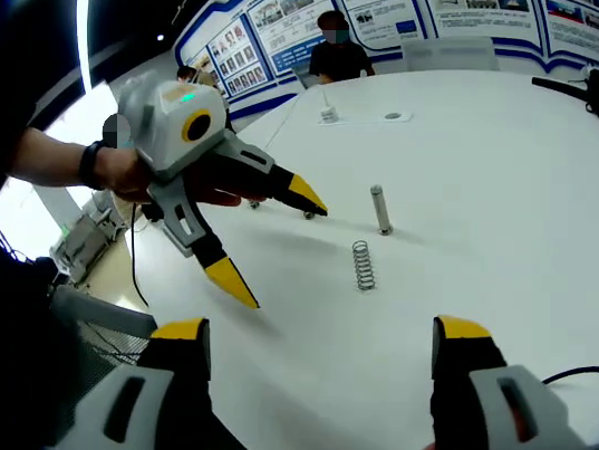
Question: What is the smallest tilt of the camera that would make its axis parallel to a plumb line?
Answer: 53 degrees.

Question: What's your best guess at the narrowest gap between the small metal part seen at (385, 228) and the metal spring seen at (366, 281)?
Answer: 2.0 cm.

